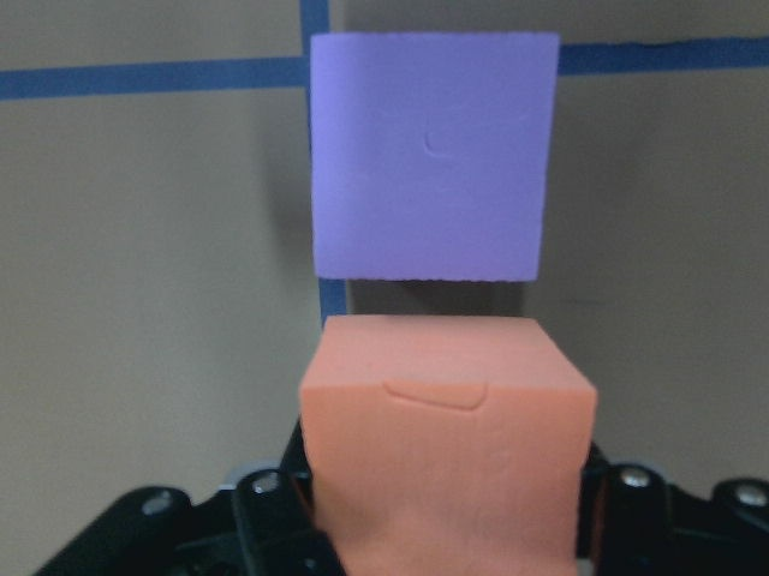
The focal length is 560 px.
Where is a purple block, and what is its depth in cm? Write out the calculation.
Pixel: (430, 123)
Endpoints: (434, 34), (434, 279)
Size in the image = 279 - 34 = 245 px
Physical size ≈ 5.9 cm
Depth = focal length * physical size / size in the image = 560 * 5.9 / 245 = 13.5 cm
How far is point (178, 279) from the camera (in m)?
0.21
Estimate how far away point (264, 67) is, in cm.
19.2
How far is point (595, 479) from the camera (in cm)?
11.2
